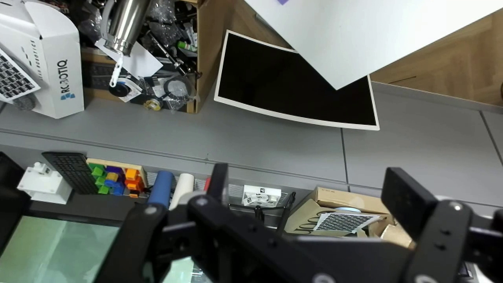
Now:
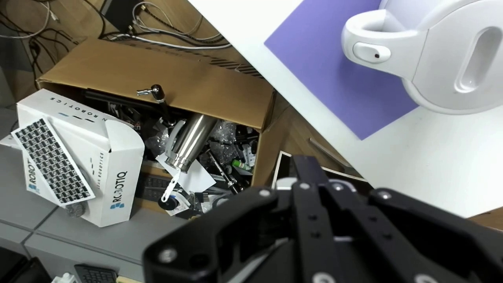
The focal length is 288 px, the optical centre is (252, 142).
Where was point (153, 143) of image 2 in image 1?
[87, 27]
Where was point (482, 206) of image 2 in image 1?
[383, 61]
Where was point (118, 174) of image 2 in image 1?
[58, 63]
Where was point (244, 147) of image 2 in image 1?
[186, 26]
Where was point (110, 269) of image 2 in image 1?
[77, 153]
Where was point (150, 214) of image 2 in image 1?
[104, 103]
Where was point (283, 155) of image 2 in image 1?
[230, 35]
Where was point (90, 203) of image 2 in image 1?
[37, 95]
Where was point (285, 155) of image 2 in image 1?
[233, 34]
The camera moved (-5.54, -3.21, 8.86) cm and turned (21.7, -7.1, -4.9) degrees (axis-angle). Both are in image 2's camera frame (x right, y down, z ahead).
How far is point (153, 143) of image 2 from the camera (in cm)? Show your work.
Same point in image 1: (87, 27)
Lens distortion: small
Without the rotation = (87, 27) rotated by (-21.7, 7.1, 4.9) degrees = (146, 134)
Parallax in y = 134 - 143 = -9 px, too small to triangulate
Depth: about 108.3 cm
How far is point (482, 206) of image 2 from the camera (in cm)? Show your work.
Same point in image 1: (383, 61)
Lens distortion: small
Without the rotation = (383, 61) rotated by (-21.7, 7.1, 4.9) degrees = (427, 184)
Parallax in x = 427 - 482 = -55 px
Pixels from centre = 427 - 252 = 175 px
Depth = (focal length * move right - pixels from centre * move ahead) / parallax = (288 * (-5.54) - 175 * 8.86) / (-55) = (-1595.52 - 1550.5) / (-55) = -3146.02 / (-55) = 57.2 cm
